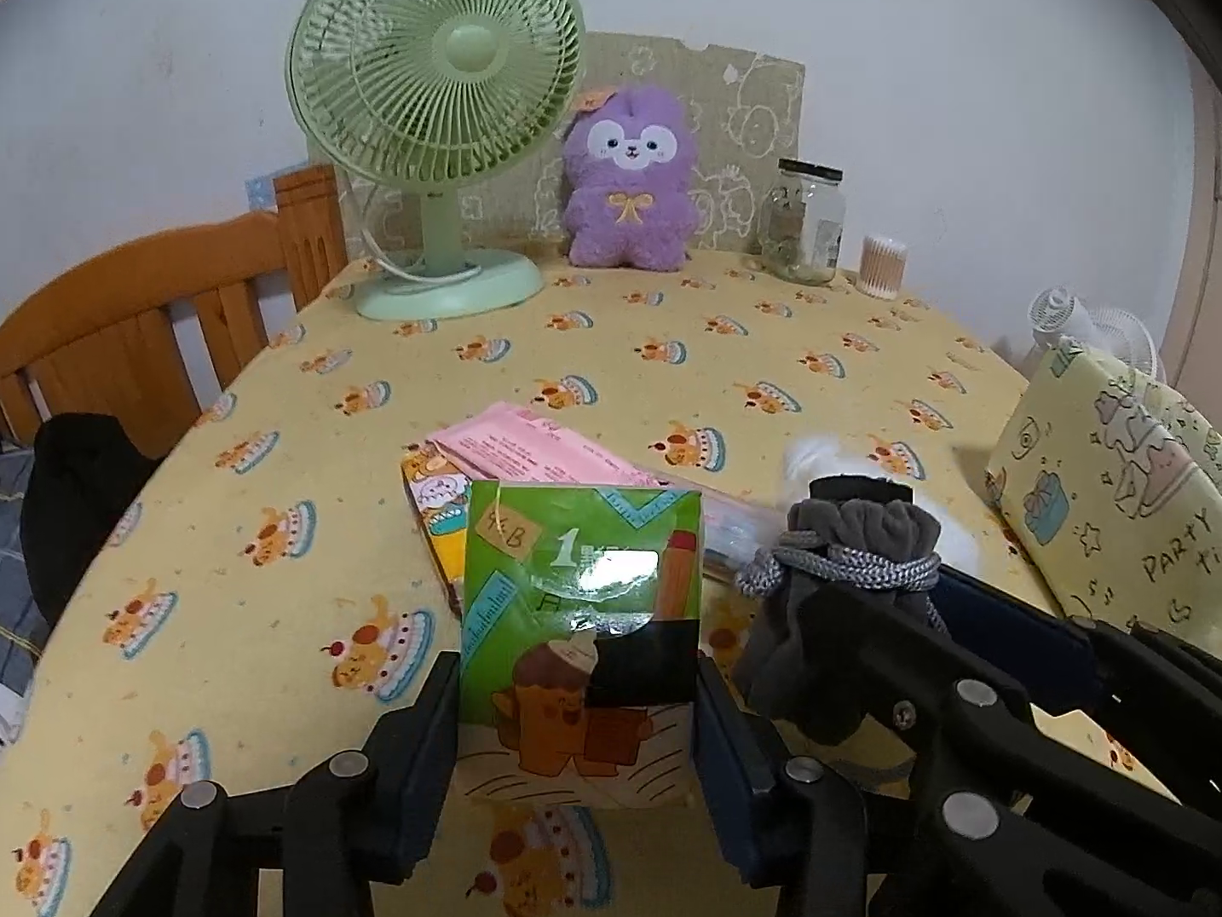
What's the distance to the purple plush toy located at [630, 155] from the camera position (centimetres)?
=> 42.1cm.
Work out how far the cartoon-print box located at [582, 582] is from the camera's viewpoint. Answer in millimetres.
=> 108mm.
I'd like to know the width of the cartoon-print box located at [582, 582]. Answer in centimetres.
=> 4.9cm.
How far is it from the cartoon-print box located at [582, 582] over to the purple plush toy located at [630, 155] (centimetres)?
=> 49.5cm.
